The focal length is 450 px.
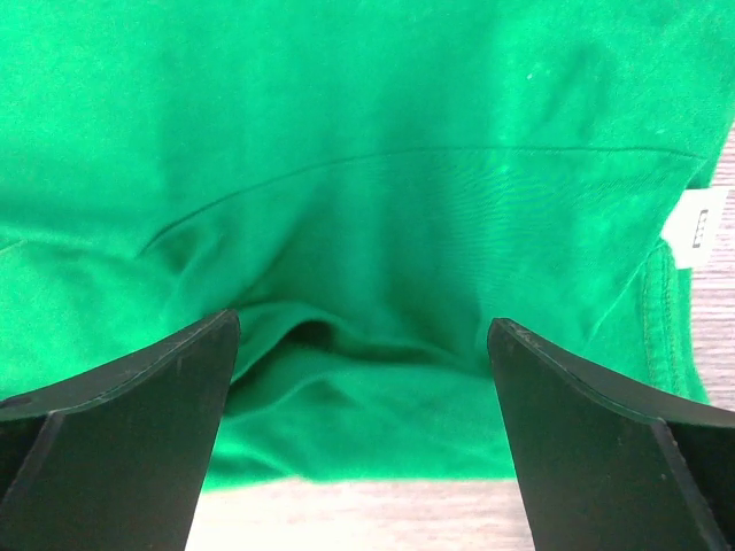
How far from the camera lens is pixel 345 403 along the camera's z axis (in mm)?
175

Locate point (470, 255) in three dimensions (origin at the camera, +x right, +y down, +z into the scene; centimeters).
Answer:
(3.8, -0.7, 17.0)

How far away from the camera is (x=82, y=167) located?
0.528ft

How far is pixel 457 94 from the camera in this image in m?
0.16

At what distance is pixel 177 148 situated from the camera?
16.0 cm

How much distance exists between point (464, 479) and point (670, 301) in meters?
0.11

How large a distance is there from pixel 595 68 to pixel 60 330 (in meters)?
0.22

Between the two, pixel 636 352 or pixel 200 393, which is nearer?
pixel 200 393

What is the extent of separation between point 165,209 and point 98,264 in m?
0.04

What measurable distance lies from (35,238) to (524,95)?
0.607 feet

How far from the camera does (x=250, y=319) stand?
167 mm

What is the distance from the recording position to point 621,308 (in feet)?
0.56

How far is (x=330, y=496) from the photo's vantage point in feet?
0.65

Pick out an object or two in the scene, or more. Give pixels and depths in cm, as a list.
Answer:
- small white neck label (698, 226): 16.8 cm

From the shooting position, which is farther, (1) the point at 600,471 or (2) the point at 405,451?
(2) the point at 405,451

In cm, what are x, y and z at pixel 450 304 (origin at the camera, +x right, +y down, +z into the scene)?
(3.1, 1.1, 17.2)

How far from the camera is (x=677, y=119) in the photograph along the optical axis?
0.499 feet

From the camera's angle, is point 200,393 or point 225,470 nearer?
point 200,393
